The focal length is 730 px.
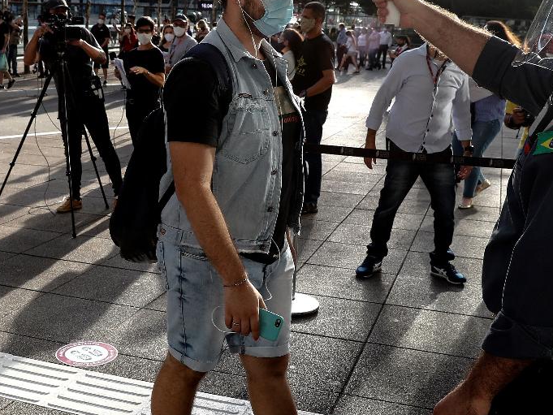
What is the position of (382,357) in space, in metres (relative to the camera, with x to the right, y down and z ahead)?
(0.59, 0.83, 4.10)

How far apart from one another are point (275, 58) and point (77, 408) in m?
1.92

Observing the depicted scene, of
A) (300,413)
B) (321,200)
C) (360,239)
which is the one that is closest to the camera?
(300,413)

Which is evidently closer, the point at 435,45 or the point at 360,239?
the point at 435,45

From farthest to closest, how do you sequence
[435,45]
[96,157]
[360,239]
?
[96,157] > [360,239] > [435,45]

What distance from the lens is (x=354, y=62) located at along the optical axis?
97.3 feet

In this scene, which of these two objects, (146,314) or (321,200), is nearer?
(146,314)

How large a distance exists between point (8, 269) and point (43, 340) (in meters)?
1.34

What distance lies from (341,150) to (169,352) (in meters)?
3.22

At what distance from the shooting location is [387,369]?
13.0 ft

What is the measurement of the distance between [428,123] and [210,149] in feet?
11.4

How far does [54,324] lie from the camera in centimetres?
438

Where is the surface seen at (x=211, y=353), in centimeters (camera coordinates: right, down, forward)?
(-22, 48, 243)

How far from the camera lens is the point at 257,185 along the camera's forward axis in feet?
7.82

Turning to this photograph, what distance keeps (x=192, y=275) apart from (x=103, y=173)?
6783mm

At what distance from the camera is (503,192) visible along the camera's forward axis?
8183 millimetres

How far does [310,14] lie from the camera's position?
7090 mm

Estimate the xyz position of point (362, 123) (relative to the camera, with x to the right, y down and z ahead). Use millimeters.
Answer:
(1656, -1630, 14107)

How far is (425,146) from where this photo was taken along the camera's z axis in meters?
5.45

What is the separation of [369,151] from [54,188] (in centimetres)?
409

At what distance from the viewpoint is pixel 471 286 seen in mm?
5348

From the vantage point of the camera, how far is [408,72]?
5.45 metres

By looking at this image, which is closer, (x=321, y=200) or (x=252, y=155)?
(x=252, y=155)
